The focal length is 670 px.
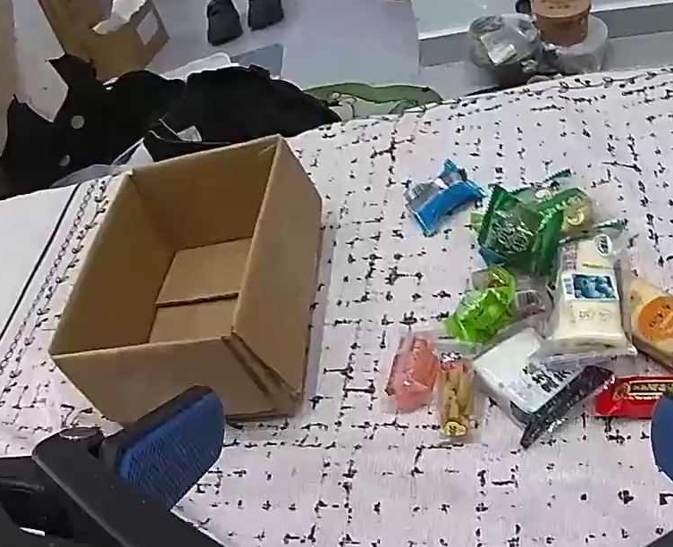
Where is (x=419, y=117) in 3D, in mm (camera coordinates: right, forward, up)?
(80, 637, 153)

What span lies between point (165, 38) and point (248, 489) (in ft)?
6.88

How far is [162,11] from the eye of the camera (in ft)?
8.15

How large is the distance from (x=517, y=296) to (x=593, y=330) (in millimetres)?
89

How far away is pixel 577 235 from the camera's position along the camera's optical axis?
0.45 m

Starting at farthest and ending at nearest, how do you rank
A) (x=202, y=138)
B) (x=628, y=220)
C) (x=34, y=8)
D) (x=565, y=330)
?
(x=34, y=8)
(x=202, y=138)
(x=628, y=220)
(x=565, y=330)

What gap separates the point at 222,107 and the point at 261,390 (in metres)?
1.01

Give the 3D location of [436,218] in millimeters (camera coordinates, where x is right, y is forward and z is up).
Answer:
(80, 527, 44)

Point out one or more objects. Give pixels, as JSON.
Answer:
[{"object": "red packet", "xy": [654, 391]}]

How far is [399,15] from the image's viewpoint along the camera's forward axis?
180.9 cm

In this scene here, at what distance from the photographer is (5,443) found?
0.50 metres

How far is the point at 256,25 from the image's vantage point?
2.04 metres

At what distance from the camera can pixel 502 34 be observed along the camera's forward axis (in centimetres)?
133.7

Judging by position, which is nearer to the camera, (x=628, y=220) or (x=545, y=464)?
(x=545, y=464)

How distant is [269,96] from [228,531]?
43.70 inches

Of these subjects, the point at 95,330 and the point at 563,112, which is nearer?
the point at 95,330

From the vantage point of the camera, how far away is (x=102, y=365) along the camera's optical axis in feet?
1.41

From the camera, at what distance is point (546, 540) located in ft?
1.08
